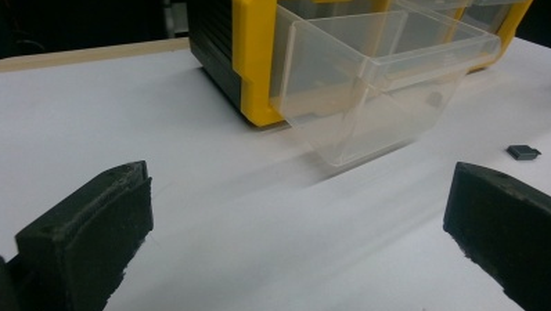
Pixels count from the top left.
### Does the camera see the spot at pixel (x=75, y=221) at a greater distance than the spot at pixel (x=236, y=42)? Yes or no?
No

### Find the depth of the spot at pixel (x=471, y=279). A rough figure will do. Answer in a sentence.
From the viewpoint of this photo, the spot at pixel (x=471, y=279) is 18 centimeters away.

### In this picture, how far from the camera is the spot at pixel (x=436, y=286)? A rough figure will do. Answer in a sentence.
The distance between the camera and the spot at pixel (x=436, y=286) comes out to 17 centimeters.

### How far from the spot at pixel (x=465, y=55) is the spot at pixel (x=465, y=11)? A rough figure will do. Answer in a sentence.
The real-world distance between the spot at pixel (x=465, y=11) and the spot at pixel (x=465, y=55) is approximately 20 centimeters.

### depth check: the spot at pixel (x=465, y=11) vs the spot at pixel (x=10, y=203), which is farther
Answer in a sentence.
In terms of distance to the camera, between the spot at pixel (x=465, y=11) and the spot at pixel (x=10, y=203) the larger belongs to the spot at pixel (x=465, y=11).

